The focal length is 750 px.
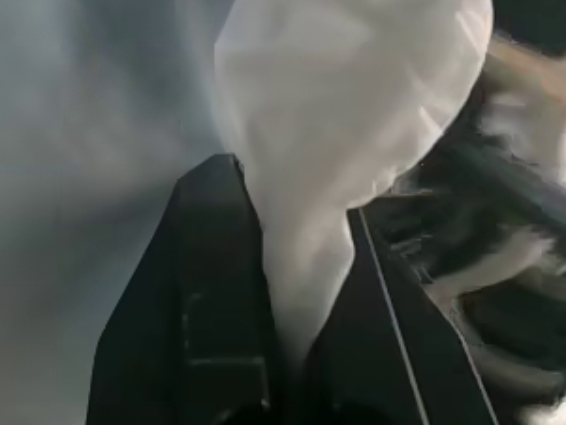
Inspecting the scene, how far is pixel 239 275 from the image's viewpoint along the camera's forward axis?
67 millimetres

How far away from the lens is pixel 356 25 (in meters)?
0.085

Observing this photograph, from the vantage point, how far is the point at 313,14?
0.088m

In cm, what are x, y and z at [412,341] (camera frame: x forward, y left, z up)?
(6.7, -1.1, -1.1)

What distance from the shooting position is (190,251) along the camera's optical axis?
68 millimetres

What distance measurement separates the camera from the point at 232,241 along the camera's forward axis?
2.72 inches

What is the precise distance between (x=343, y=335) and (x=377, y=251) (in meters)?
0.010

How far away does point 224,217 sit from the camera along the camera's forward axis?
7.1cm

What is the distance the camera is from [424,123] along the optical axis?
7.8cm

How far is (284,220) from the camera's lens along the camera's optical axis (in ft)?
0.233

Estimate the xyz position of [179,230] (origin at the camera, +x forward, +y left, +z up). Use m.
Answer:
(0.070, 0.010, -0.002)

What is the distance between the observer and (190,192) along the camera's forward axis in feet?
0.245

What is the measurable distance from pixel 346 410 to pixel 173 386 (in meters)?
0.014

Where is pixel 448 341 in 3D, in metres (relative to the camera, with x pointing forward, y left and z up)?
(0.069, -0.014, -0.011)
